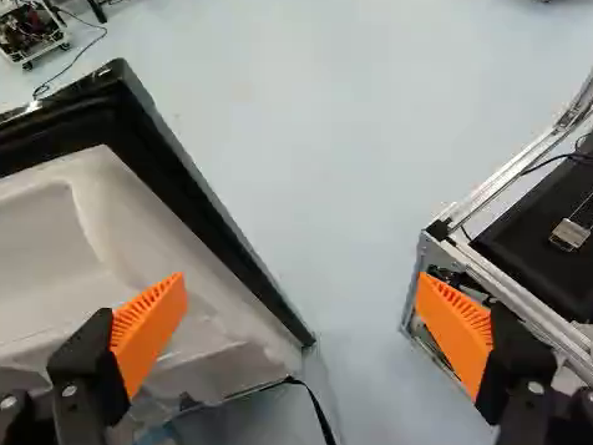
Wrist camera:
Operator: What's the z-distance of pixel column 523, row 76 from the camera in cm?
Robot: 122 centimetres.
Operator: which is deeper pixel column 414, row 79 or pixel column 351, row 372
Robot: Pixel column 414, row 79.
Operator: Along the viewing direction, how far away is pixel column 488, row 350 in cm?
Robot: 12 centimetres.
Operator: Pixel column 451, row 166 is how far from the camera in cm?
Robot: 105 centimetres.
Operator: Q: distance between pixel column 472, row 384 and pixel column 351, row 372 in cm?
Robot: 72 centimetres.
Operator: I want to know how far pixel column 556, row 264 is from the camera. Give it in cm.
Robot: 34 centimetres.
